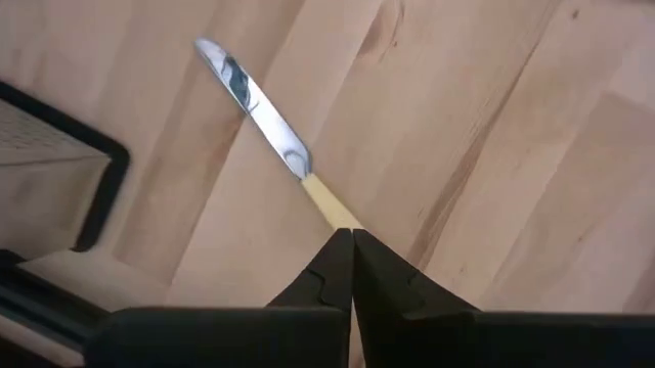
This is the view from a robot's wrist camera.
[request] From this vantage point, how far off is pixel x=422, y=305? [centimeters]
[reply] ~6.0 centimeters
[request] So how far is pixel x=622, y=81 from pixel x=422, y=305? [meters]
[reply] ~0.219 meters
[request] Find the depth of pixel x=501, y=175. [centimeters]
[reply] ~20.0 centimeters
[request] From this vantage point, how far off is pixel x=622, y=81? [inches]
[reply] ~7.5 inches
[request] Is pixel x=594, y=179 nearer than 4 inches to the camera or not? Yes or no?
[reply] no
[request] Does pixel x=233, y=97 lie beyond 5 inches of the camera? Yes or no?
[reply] yes
